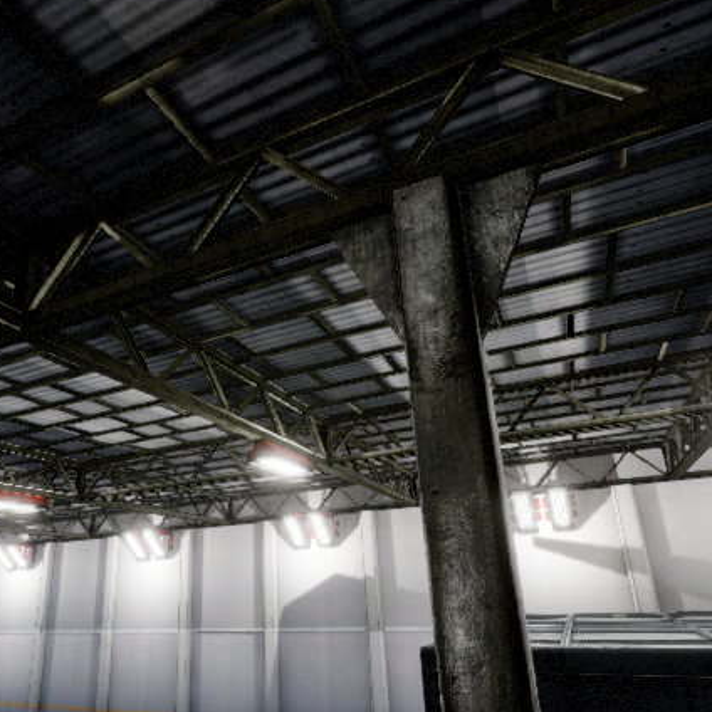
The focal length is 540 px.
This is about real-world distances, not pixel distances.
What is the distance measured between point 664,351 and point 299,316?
6.51 m

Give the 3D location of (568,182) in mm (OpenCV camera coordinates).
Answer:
(2067, -1669, 5768)

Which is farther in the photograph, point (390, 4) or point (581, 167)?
point (581, 167)

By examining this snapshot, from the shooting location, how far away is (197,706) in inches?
721

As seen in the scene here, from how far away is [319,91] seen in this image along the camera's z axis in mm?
4523

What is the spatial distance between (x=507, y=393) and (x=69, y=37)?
9.26 metres

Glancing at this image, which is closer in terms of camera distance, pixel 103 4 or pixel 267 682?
pixel 103 4

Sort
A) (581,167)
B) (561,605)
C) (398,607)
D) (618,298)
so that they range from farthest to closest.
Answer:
(398,607), (561,605), (618,298), (581,167)

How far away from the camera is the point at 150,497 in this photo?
20.2 meters

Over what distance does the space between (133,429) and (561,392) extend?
9.30 m

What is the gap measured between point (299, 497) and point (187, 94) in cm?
1735

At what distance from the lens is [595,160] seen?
5.54 metres

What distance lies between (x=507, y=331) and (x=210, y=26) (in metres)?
6.24

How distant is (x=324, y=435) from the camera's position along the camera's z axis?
39.4 ft

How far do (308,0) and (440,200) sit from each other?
1579 millimetres

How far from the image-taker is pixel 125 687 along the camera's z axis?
64.3 ft

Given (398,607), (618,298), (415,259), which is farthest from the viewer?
(398,607)

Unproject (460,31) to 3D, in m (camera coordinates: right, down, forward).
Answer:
(0.72, -2.28, 4.21)

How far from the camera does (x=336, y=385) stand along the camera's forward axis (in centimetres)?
1025

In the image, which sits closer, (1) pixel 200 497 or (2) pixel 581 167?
(2) pixel 581 167

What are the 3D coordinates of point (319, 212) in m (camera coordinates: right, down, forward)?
(-0.30, -1.07, 4.26)

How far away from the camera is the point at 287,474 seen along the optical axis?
10586mm

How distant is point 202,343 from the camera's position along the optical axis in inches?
322
